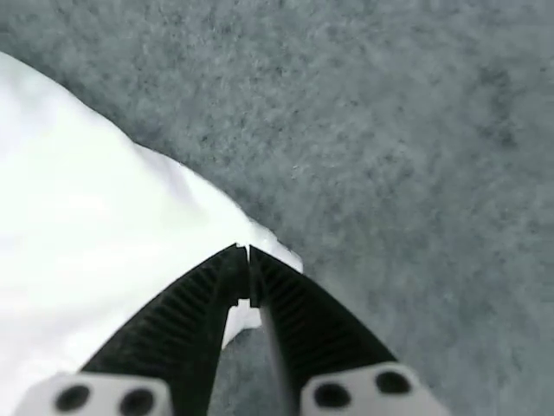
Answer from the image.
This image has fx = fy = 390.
camera depth of the surface at x=100, y=254 (millimetres)	169
distance the surface at x=100, y=254 to the surface at x=361, y=81 (millimetres)	138
sensor-to-surface at x=281, y=117 distance (millimetres)	177
viewer distance to the surface at x=74, y=21 (millimetres)	155
estimated 3D distance, the surface at x=334, y=127 to the surface at x=403, y=68 (millimetres)	41
